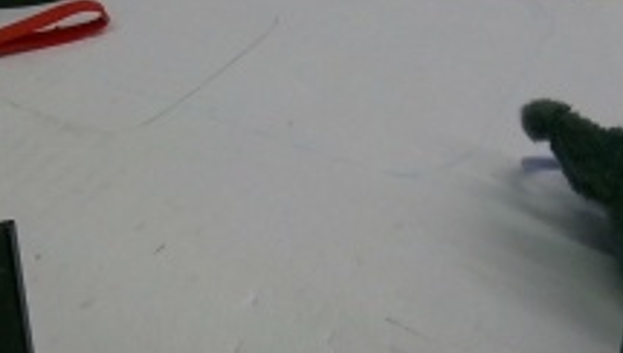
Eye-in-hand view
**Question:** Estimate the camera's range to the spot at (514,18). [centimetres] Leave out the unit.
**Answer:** 35.0

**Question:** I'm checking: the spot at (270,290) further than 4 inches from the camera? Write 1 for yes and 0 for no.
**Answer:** 1

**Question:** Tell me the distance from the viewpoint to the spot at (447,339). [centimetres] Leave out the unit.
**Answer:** 19.2

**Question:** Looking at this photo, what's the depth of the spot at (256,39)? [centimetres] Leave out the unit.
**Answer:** 34.0

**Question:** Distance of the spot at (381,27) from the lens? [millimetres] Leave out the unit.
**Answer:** 347

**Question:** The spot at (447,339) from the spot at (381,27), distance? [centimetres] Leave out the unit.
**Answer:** 20.2

